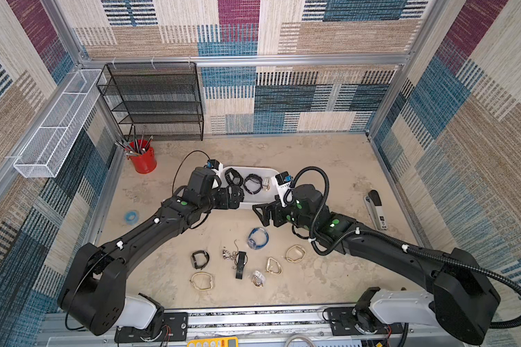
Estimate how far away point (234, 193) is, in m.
0.772
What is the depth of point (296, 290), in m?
0.815
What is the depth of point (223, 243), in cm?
91.0
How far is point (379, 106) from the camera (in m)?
1.148
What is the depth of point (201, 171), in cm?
68.0
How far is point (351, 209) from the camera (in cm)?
99.2
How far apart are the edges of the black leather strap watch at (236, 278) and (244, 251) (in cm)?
8.8
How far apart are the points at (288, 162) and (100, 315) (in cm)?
88.9
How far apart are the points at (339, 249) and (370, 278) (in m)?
0.349
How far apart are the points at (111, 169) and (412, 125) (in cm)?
125.0
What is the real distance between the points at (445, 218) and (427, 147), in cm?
24.3
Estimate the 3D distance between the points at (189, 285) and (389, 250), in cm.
58.1
